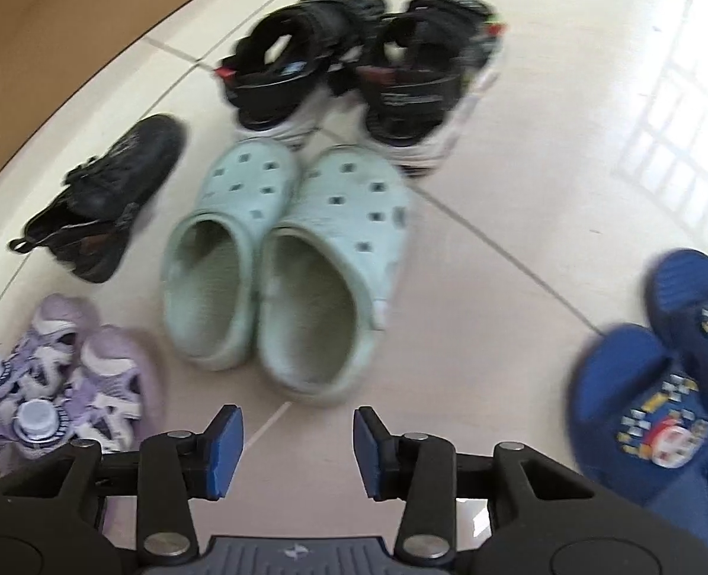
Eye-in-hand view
1. Estimate the distance between the camera and point (x=95, y=268). Report lengths in inches. Roughly is fine. Reply in plain English.
I'd say 13 inches.
2. Could you estimate how far point (x=87, y=405) is from the camera? Report lengths in inches. Roughly is fine. Reply in plain English.
Somewhere near 11 inches.
3. distance from point (x=95, y=268) to point (x=453, y=8)? Report lengths in inches. Roughly is fine. Reply in plain English.
The distance is about 14 inches.
4. Say the depth of point (x=457, y=218). Report lengths in inches. Roughly is fine. Reply in plain English.
Roughly 12 inches from the viewpoint.
